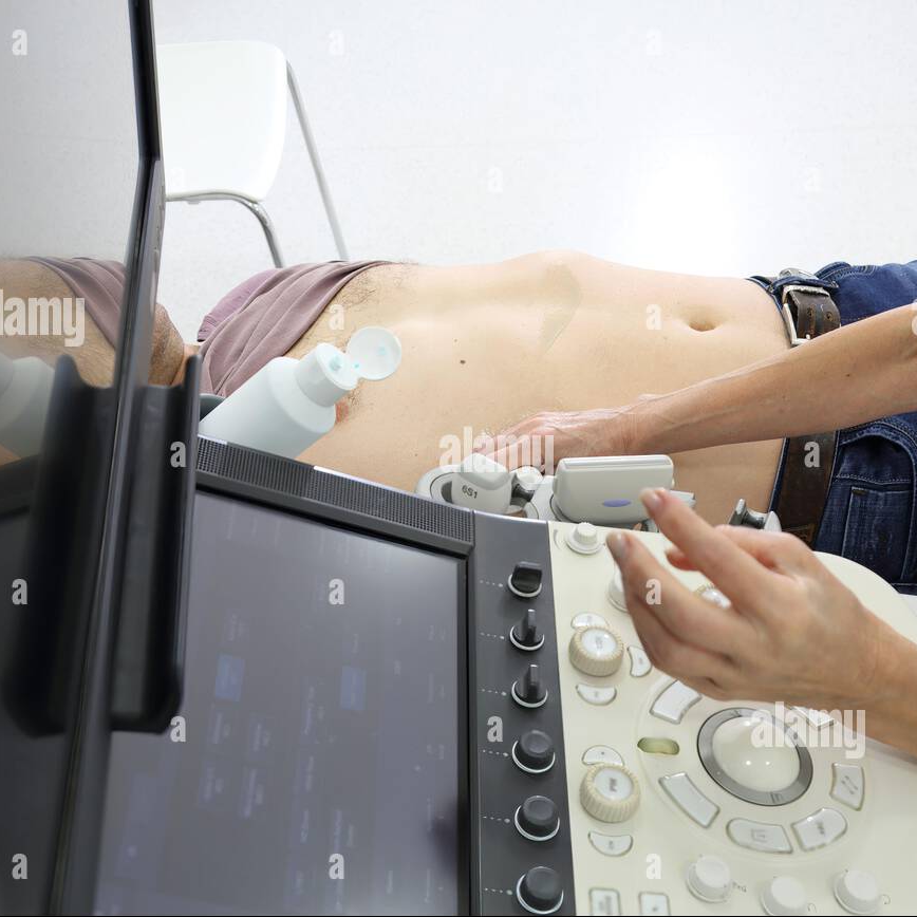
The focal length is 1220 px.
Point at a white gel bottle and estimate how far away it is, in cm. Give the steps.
Location: (300, 393)
Edges: (207, 437), (399, 341)
Apparent span = sqrt((399 - 207)**2 + (437 - 341)**2) = 215 px
True span ~ 13.3 cm
Depth = focal length * true span / apparent span = 1220 * 13.3 / 215 = 75.5 cm
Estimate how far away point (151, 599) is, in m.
0.57
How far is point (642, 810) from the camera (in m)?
0.58
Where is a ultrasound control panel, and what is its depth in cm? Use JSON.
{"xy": [501, 736], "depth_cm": 60.2}
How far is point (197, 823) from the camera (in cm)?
53.4
